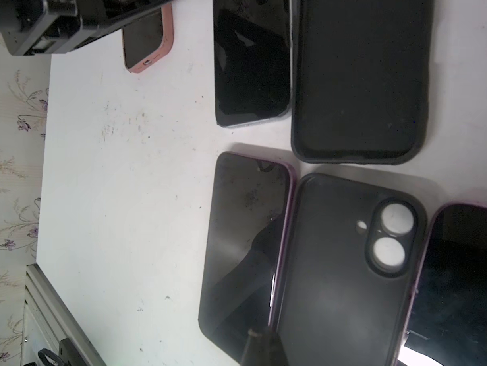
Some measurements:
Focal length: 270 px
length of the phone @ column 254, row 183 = 5.7 in
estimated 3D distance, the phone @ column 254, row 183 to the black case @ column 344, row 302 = 3.6 in
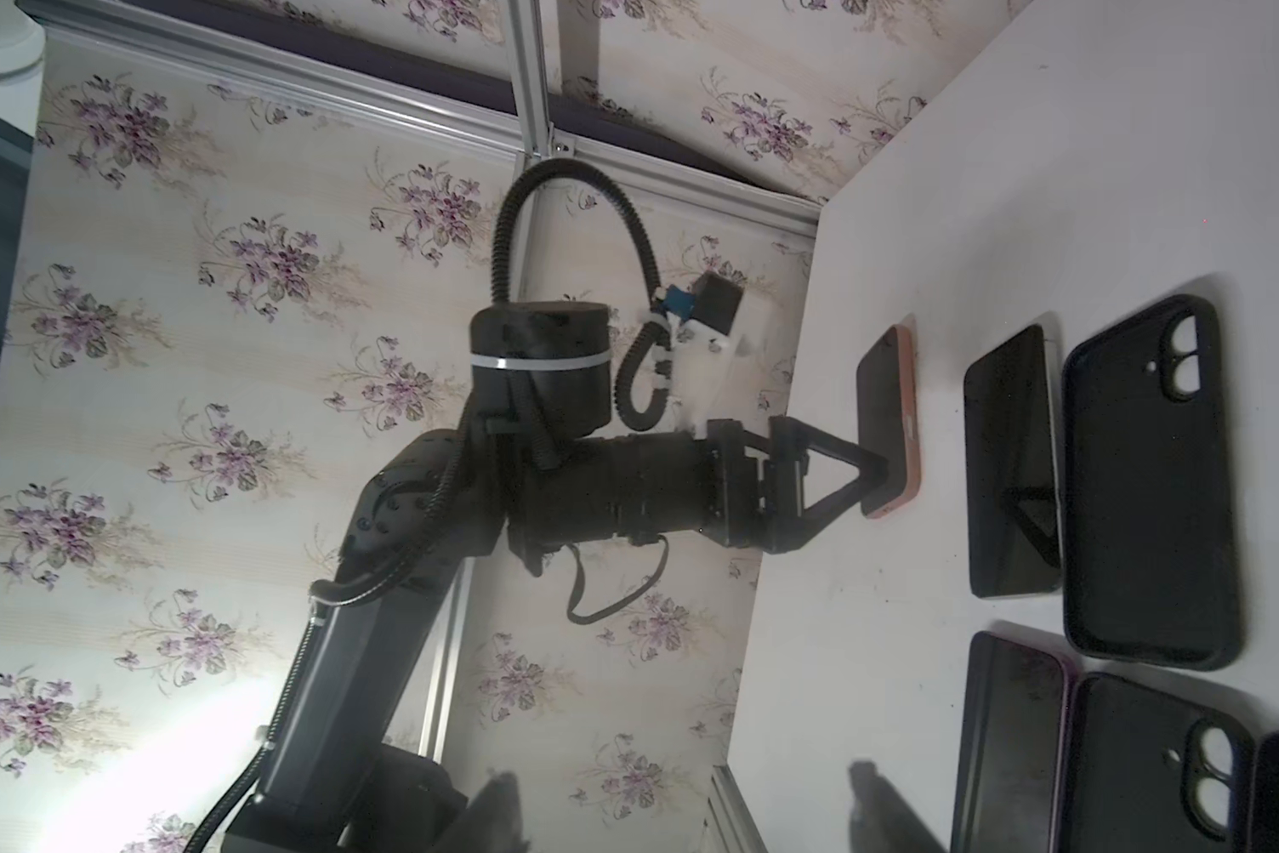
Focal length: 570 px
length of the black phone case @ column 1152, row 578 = 6.0 in
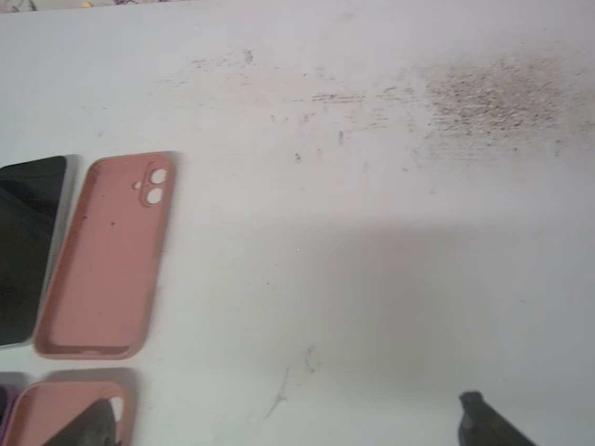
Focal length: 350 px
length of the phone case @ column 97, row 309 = 6.1 in
